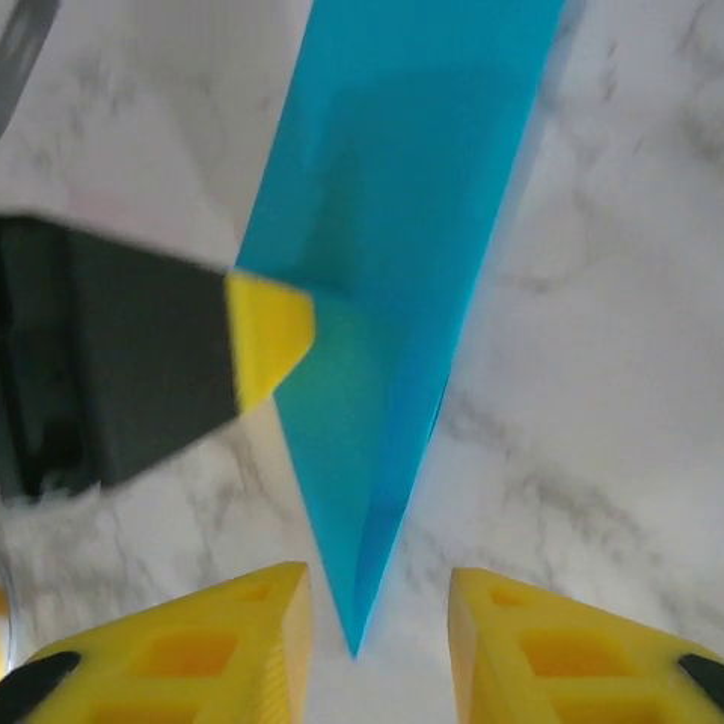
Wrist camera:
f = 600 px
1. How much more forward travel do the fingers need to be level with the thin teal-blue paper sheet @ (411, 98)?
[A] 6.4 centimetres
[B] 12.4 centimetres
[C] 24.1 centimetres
[B]
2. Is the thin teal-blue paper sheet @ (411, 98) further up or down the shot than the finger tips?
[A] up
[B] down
[A]
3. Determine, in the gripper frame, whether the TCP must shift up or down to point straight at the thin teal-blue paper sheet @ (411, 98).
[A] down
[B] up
[B]
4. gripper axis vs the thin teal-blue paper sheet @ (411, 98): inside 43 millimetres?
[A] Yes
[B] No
[B]
